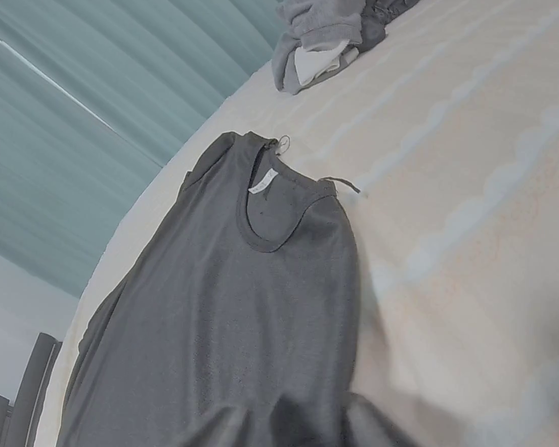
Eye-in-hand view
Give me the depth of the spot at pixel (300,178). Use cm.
21.4

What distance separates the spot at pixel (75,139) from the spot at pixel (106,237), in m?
0.803

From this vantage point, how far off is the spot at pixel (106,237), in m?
1.893

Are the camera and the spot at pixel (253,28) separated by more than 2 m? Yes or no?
No

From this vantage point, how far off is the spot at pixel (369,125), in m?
0.217

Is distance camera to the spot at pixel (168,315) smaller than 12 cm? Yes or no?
No

